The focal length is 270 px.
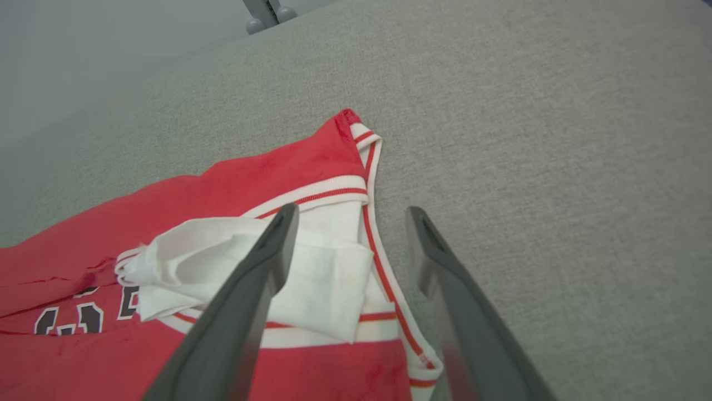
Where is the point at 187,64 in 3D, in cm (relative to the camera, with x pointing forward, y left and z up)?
(33.0, 20.6, 16.4)

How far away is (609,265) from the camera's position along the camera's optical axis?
0.13 meters

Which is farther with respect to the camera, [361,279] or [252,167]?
[252,167]

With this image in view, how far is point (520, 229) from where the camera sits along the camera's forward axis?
145mm

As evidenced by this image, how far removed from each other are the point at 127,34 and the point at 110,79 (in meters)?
0.15

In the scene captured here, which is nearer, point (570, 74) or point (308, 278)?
point (308, 278)

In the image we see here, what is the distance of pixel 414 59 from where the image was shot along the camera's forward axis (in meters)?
0.21

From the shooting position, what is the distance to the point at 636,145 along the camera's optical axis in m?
0.15

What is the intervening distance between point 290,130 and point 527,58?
0.593 feet

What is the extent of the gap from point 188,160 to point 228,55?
15.1 cm

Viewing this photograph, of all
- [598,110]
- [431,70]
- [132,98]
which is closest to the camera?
[598,110]

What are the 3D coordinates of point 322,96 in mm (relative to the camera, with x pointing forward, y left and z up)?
(221, 26, 82)

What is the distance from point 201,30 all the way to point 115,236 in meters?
0.54

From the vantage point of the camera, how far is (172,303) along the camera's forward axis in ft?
0.48

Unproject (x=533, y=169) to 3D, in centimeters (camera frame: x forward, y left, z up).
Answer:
(15.7, -10.4, 1.6)

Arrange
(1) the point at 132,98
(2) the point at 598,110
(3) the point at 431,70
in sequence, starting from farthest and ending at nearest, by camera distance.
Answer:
(1) the point at 132,98 > (3) the point at 431,70 > (2) the point at 598,110

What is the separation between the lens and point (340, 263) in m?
0.14

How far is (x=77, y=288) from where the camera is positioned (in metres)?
0.19

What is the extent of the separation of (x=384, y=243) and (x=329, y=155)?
63 mm

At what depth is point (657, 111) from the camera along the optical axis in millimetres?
154

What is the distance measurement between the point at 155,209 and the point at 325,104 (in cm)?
14.8

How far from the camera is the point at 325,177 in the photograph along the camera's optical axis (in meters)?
0.16

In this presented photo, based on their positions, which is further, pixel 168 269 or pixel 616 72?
pixel 616 72
